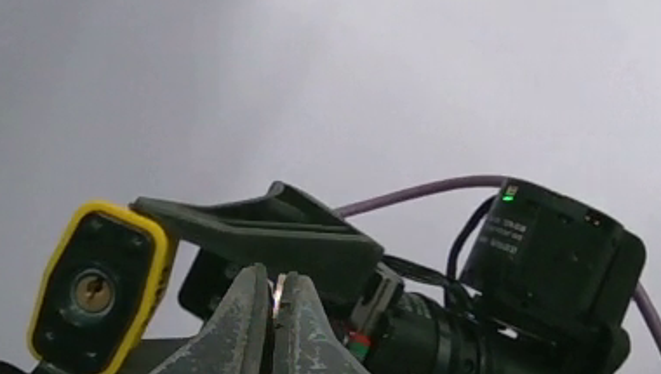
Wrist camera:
Is the surface at [220, 331] less than 8 in away from where the picture was taken? (Y/N)
=> Y.
Is the yellow padlock at [93, 291] less than 3.6 in away from where the picture was taken? (Y/N)
=> N.
Is the surface at [585, 235] less than 20 in away from where the picture was taken? (Y/N)
=> Y.
Is the surface at [61, 331] less than 10 in away from where the picture was taken? (Y/N)
=> Y.
Is the surface at [140, 308] less than 20 in away from where the picture was taken? (Y/N)
=> Y.
Is the surface at [228, 313] less than 6.7 in away from where the picture was taken? (Y/N)
=> Y.
